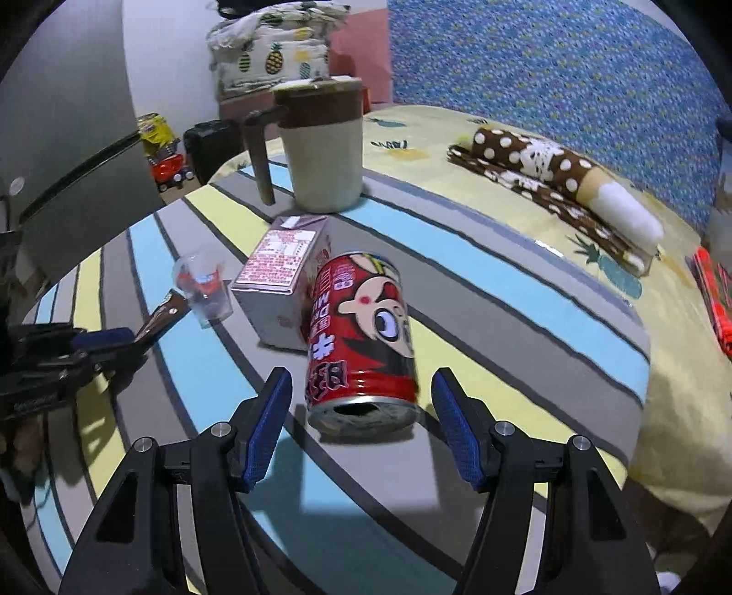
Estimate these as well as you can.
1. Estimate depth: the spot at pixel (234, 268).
0.228m
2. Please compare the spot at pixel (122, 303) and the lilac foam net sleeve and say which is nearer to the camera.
I'd need a view that shows the lilac foam net sleeve, and this one doesn't.
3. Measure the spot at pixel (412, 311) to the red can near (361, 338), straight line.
0.081m
